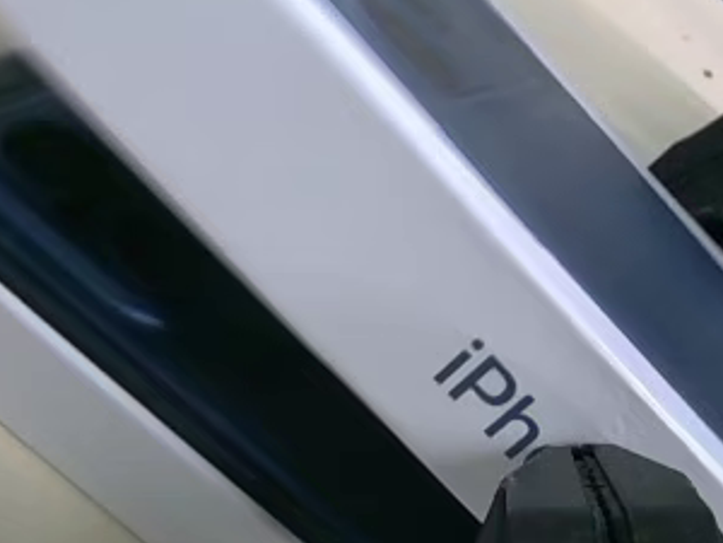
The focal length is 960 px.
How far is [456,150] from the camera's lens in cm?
10.1

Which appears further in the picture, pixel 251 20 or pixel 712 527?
pixel 251 20

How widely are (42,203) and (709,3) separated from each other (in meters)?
0.67

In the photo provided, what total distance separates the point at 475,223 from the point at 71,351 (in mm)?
58

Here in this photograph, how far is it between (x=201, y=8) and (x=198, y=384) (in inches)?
1.84

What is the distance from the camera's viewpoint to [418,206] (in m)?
0.10

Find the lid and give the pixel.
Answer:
(519, 273)

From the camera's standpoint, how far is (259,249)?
107 millimetres

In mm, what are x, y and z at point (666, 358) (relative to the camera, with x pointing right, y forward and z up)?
(35, 105, -10)

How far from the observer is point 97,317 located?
125mm

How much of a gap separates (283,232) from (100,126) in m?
0.02

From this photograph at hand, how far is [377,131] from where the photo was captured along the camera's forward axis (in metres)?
0.10

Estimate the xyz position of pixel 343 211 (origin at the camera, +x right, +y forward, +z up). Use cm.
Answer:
(-0.2, 10.2, 0.6)

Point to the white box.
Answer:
[85, 418]

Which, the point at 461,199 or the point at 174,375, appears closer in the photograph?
the point at 461,199

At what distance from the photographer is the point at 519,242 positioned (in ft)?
0.32

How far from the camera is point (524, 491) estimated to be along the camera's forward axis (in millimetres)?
82

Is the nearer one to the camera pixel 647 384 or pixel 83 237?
pixel 647 384

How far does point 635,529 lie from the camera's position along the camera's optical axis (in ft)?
0.23

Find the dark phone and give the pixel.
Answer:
(160, 273)
